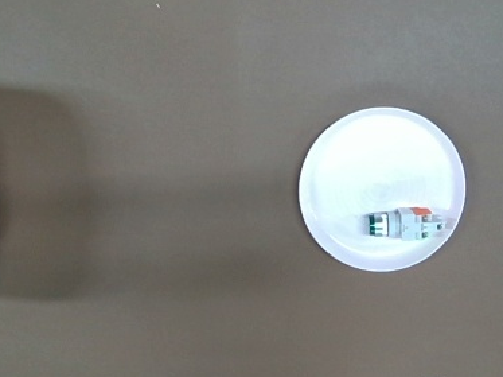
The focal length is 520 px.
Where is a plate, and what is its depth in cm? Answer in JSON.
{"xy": [382, 159], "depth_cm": 58.1}
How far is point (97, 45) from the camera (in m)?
0.579
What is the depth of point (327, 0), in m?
0.560
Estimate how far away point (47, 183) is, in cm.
60.9
